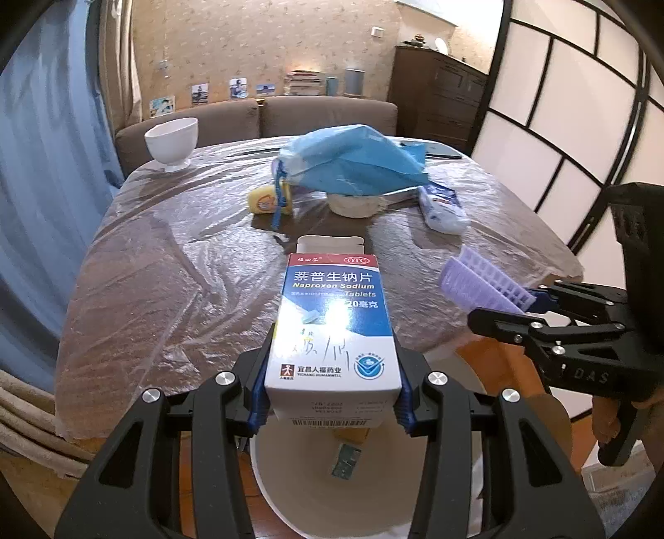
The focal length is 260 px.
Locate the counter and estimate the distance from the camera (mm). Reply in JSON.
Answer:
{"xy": [174, 265], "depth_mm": 197}

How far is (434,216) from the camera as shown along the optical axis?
25.5 cm

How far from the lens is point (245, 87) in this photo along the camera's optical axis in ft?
4.363

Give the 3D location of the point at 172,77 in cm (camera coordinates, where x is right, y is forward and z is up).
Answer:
(-103.0, 106.4, 126.7)

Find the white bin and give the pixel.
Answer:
(415,489)

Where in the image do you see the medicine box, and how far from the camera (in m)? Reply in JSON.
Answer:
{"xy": [334, 327], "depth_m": 0.091}

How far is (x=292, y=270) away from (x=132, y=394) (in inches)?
5.52

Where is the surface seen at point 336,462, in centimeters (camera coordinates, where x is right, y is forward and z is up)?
(1.1, 35.3, -33.4)

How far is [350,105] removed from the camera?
4.727 feet

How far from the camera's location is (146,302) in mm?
167

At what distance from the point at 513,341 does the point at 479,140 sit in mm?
1275

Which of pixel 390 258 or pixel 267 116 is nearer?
pixel 390 258

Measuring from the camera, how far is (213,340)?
15.7 centimetres

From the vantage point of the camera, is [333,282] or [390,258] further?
[390,258]

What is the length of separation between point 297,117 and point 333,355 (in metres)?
1.657

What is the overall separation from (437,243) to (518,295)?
0.122m

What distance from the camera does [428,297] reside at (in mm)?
203

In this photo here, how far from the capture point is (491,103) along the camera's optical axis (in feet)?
2.716

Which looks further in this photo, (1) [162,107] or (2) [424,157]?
(1) [162,107]

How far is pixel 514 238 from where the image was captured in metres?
0.284
